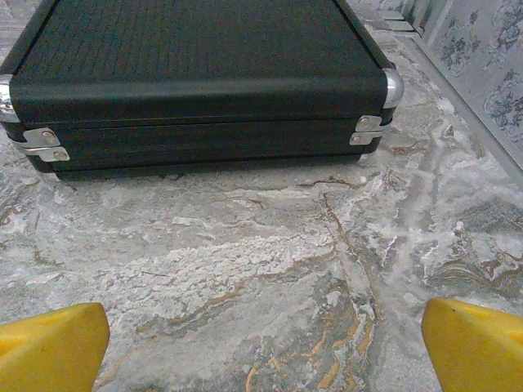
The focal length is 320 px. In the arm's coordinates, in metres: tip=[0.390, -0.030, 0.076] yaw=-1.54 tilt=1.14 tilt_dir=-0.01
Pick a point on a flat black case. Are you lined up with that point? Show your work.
Flat black case: pixel (196, 82)
Going straight down, the gripper lands at: (256, 364)
Gap right in the image ≈ -0.032 m
Gap up in the image ≈ 0.109 m
Image right, in the arm's axes = (cos(yaw), sin(yaw)) = (cos(-1.54), sin(-1.54)) = (0.031, -1.000)
Image up, in the arm's axes = (-sin(yaw), cos(yaw)) = (1.000, 0.031)
Move = gap right × image right + gap up × image up = -0.032 × (0.031, -1.000) + 0.109 × (1.000, 0.031) = (0.108, 0.035) m
New position = tip + move = (0.390, -0.030) + (0.108, 0.035) = (0.498, 0.005) m
Length of the move = √(0.108² + 0.035²) = 0.114 m
Lined up (within 0.02 m)? 0.114 ≥ 0.02, so no
